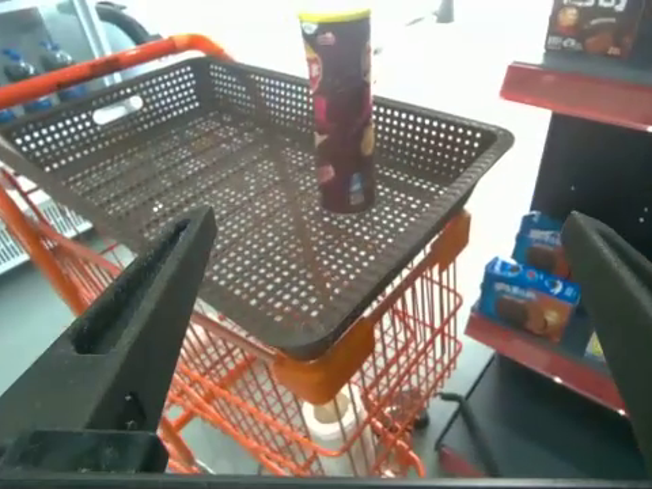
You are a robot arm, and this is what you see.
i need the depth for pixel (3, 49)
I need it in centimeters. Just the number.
153.6
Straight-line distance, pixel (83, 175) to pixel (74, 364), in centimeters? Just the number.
62.7
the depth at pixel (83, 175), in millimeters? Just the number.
625
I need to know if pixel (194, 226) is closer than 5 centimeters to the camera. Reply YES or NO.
NO
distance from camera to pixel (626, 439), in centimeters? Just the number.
91.4
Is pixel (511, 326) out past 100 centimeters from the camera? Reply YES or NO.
NO
